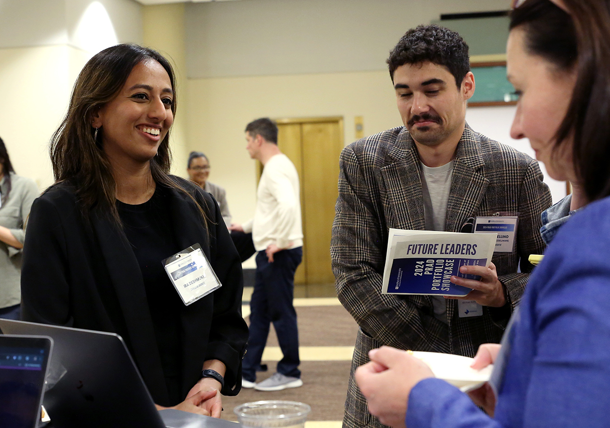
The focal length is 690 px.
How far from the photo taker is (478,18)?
944 centimetres

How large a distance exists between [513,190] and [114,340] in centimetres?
119

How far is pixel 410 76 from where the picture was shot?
184 centimetres

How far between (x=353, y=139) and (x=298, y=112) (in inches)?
36.6

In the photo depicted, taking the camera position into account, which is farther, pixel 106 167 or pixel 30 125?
pixel 30 125

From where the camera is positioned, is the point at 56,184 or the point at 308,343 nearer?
the point at 56,184

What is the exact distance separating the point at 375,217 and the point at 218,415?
66 centimetres

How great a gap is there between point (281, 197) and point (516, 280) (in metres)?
3.42

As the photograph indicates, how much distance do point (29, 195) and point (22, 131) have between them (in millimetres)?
3973

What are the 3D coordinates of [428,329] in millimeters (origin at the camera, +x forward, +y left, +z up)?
(1796, -320, -301)

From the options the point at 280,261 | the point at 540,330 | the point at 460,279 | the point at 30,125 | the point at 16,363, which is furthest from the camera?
the point at 30,125

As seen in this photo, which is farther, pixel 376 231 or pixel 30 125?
pixel 30 125

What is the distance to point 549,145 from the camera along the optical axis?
81 cm

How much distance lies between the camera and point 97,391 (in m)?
1.13

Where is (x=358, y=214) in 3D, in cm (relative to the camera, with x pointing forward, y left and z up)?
(190, -15, 0)

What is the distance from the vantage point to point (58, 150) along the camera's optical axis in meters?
1.86

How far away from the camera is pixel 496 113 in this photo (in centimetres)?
838

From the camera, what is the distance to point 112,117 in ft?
6.07

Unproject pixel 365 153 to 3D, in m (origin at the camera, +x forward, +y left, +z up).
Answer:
(1.92, -0.17, 0.17)

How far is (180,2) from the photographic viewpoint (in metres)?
10.1

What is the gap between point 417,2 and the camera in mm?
9781

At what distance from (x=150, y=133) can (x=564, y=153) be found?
1.29m

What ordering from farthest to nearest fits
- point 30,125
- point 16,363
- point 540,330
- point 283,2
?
point 283,2 → point 30,125 → point 16,363 → point 540,330
